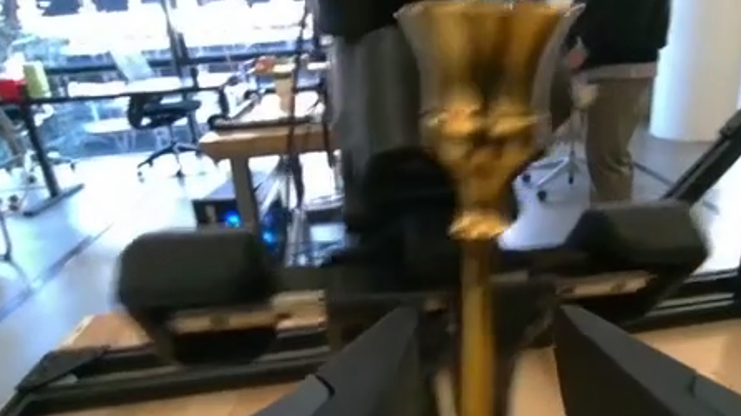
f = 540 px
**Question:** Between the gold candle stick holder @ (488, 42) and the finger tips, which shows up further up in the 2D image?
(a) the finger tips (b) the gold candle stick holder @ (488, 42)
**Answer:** (b) the gold candle stick holder @ (488, 42)

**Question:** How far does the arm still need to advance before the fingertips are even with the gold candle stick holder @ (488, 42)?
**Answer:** 11 mm

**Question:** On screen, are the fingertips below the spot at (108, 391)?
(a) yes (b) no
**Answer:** (b) no

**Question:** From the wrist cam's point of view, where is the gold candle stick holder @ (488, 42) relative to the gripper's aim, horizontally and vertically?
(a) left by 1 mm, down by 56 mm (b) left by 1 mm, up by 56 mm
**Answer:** (b) left by 1 mm, up by 56 mm

